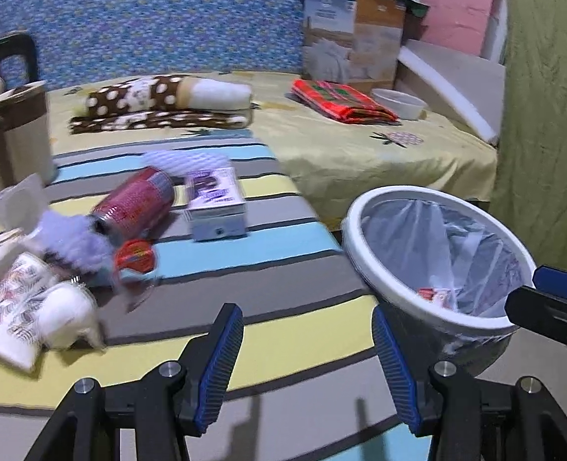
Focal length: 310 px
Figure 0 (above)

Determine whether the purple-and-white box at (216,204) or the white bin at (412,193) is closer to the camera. purple-and-white box
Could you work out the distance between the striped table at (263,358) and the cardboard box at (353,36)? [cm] 125
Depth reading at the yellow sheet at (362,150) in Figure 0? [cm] 71
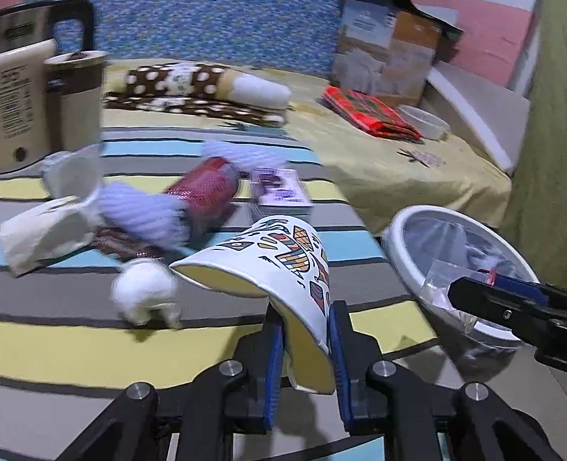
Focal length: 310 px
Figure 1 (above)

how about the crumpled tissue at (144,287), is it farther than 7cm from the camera yep
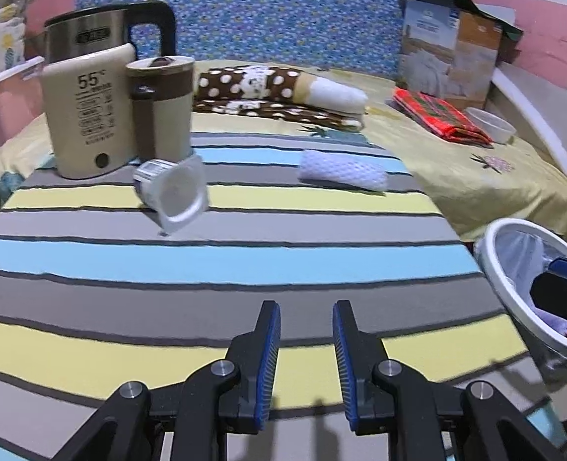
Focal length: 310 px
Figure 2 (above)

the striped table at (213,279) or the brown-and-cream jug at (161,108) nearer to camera striped table
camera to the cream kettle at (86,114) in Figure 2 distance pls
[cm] 30
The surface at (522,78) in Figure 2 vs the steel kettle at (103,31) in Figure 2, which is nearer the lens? steel kettle at (103,31) in Figure 2
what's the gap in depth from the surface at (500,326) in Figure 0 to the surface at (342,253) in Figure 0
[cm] 8
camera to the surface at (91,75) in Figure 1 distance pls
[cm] 28
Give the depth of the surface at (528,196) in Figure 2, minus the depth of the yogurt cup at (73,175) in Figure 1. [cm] 44
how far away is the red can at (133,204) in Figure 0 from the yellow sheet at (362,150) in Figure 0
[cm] 60
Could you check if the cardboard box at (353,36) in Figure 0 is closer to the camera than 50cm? nope
